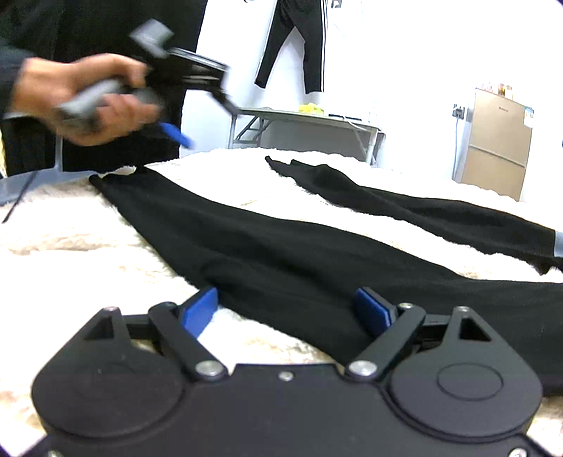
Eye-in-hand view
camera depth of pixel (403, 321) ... 0.08 meters
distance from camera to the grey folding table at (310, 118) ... 1.33 meters
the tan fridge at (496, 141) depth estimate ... 0.91 meters
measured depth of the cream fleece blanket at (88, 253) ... 0.15 meters
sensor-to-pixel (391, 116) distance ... 1.48 meters
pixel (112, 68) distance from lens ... 0.17 meters
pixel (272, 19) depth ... 1.61 meters
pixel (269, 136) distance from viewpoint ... 1.88 meters
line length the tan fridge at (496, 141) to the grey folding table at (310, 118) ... 1.01 meters
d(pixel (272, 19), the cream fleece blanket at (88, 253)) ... 2.28 meters
